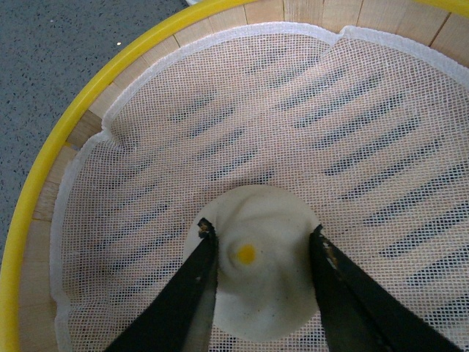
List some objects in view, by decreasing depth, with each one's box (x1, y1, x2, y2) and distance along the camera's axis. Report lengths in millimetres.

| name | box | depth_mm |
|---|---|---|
| white mesh cloth | [51, 23, 469, 352] | 136 |
| bamboo steamer basket | [0, 0, 469, 352] | 114 |

